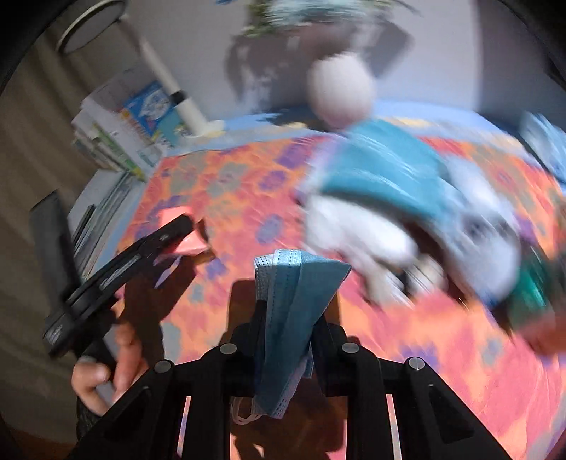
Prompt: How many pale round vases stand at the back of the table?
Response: Just one.

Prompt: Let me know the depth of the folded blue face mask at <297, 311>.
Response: about 9.2 centimetres

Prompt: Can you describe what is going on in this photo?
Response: A black gripper is holding a light blue face mask over a brightly patterned table. A blurry pile of blue and white soft items sits farther back, with a pale vase by the wall and some books or magazines to the left. Part of a hand is also visible at the left side.

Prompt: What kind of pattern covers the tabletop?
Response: It has a busy, multicoloured floral-looking pattern, mostly orange and pink with patches of purple and blue.

